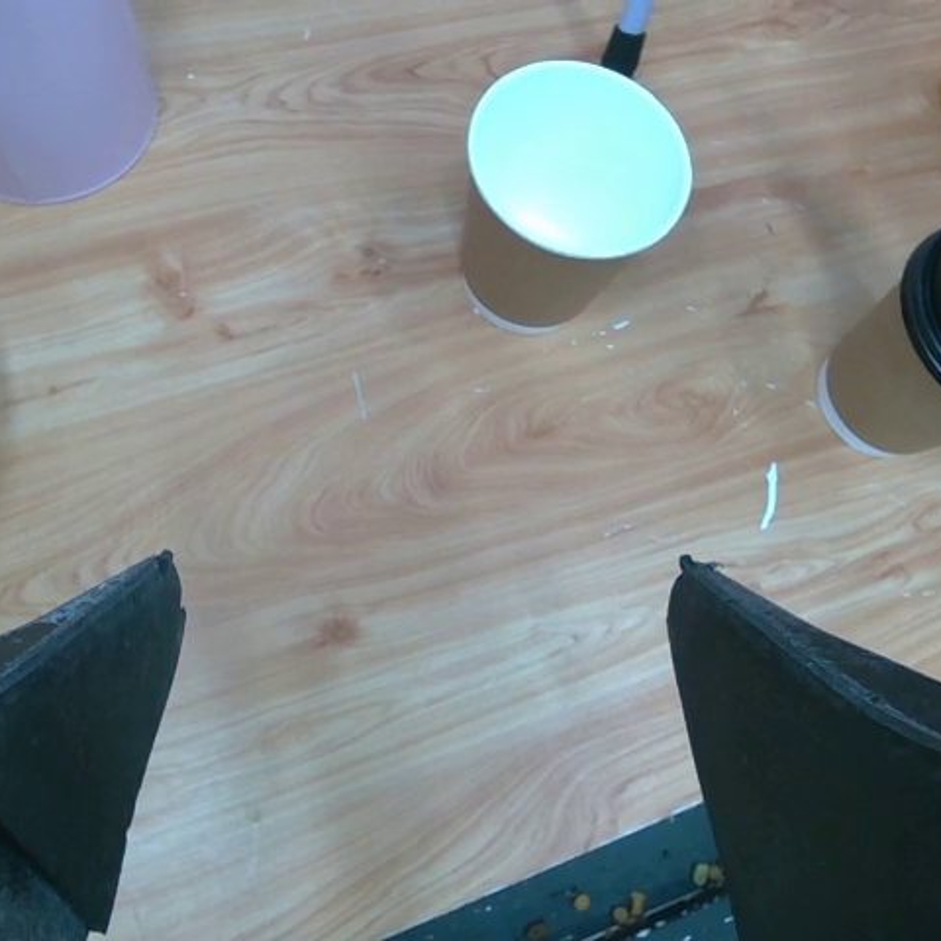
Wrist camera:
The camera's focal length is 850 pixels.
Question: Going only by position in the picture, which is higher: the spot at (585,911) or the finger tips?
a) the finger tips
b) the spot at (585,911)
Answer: a) the finger tips

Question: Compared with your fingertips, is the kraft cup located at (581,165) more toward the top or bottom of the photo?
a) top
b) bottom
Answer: a) top

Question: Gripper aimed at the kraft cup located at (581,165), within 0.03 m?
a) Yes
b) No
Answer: b) No

